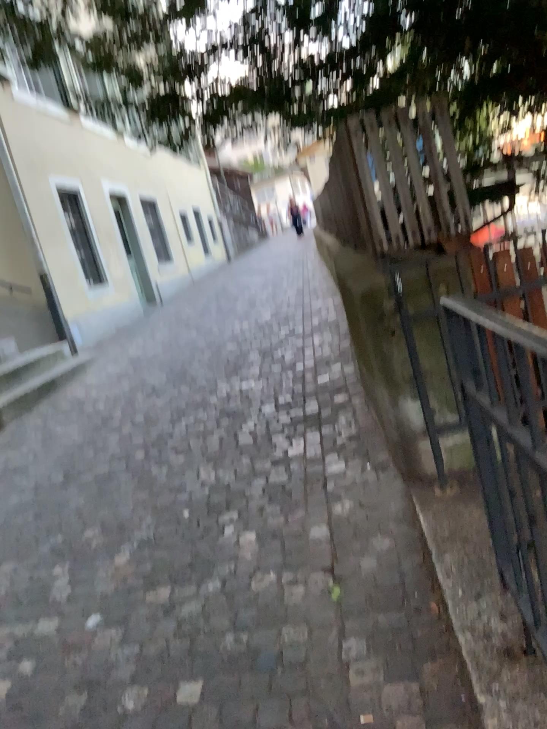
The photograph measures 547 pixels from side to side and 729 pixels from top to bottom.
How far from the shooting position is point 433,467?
256cm

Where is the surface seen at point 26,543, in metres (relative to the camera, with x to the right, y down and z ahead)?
(-1.20, 0.91, 2.96)

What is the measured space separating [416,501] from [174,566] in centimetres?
104

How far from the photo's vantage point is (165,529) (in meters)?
2.85

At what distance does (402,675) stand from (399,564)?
0.47 meters

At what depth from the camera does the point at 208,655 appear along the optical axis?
6.44 feet

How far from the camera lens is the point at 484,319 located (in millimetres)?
1143

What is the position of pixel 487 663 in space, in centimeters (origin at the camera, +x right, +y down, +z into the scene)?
(53, 76, 150)

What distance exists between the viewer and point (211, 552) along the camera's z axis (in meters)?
2.56

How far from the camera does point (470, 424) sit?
1350 mm

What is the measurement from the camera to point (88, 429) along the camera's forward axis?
13.8ft

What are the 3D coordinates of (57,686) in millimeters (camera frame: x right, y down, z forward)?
(-717, 1100, 2027)

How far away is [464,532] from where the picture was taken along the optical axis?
2.18m

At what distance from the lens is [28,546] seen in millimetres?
2928

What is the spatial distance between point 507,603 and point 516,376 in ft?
2.37

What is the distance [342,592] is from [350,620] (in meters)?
0.14
